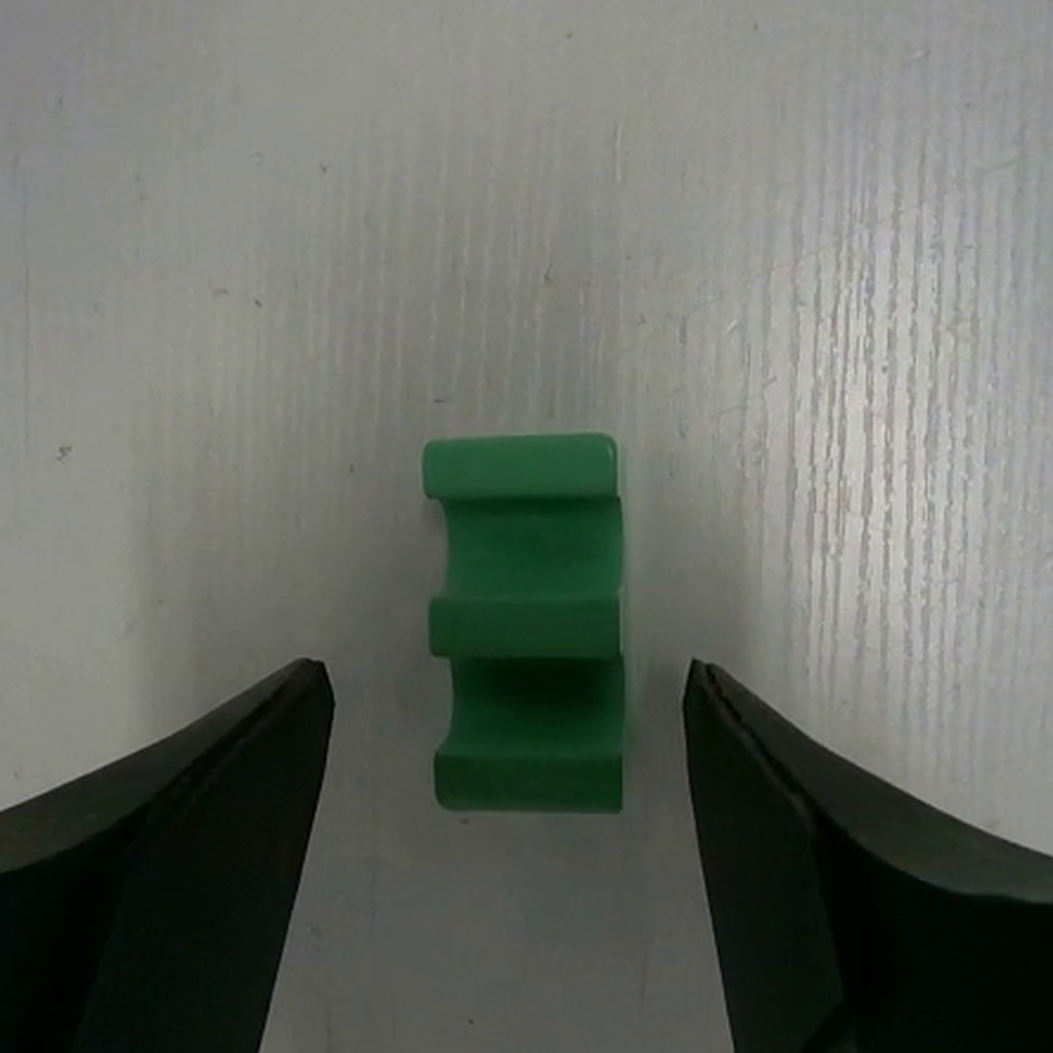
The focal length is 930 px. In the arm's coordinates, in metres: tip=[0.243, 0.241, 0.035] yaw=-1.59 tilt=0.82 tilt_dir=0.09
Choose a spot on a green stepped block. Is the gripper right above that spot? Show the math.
Green stepped block: at (526, 616)
Where the gripper would land: (507, 682)
Error right in the picture ≈ 0.004 m
Error up in the picture ≈ 0.011 m
Picture right, in the arm's axes = (cos(yaw), sin(yaw)) = (cos(-1.59), sin(-1.59)) = (-0.019, -1.000)
Picture up, in the arm's axes = (-sin(yaw), cos(yaw)) = (1.000, -0.019)
Move = error right × picture right + error up × picture up = 0.004 × (-0.019, -1.000) + 0.011 × (1.000, -0.019) = (0.011, -0.004) m
New position = tip + move = (0.243, 0.241) + (0.011, -0.004) = (0.254, 0.237) m
Length of the move = √(0.011² + (-0.004)²) = 0.012 m
Lined up (within 0.02 m)? 0.012 < 0.02, so yes
